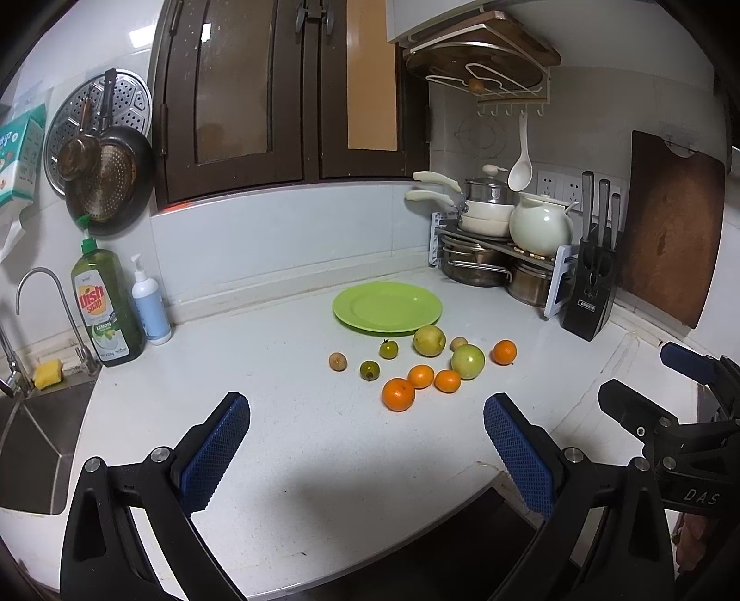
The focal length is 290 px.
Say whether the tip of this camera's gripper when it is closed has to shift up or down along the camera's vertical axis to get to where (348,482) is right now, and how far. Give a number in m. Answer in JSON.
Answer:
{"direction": "down", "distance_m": 0.141}

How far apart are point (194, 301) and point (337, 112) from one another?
0.588 metres

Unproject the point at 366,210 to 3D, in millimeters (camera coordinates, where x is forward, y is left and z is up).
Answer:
(693, 0, 263)

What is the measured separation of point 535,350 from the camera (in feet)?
1.486

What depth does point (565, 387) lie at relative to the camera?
35.8 centimetres

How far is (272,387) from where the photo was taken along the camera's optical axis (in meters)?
0.387

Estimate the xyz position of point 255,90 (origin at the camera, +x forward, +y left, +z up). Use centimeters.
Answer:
(48.9, 27.0, 54.1)

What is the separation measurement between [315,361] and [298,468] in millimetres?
199

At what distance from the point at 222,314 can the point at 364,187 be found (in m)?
0.460

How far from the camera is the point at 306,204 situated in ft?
2.010

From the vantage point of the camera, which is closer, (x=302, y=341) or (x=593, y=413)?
(x=593, y=413)

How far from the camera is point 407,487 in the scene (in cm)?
24.9

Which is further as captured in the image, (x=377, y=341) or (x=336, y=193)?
(x=336, y=193)

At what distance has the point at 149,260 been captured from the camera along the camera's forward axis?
474mm

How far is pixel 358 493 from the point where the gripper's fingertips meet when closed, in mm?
186

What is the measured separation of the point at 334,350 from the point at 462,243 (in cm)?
44.0

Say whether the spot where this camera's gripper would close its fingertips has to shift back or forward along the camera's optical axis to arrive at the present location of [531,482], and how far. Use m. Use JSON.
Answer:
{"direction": "back", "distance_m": 0.066}

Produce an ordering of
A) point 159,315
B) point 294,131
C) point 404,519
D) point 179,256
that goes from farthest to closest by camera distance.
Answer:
point 294,131
point 179,256
point 159,315
point 404,519

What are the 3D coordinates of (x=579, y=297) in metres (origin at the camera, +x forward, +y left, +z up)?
(0.473, -0.447, 0.034)

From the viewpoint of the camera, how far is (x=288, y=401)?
14.33 inches

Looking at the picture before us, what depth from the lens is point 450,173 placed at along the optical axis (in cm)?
75.6

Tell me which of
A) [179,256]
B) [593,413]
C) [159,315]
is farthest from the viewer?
[179,256]

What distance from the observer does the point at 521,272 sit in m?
0.612

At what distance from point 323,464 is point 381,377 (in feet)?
0.544

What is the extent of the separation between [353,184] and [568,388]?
63.8cm

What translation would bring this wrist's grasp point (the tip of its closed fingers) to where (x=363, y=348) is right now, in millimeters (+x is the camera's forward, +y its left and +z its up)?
(345, 5, -25)

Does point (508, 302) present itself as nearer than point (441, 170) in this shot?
Yes
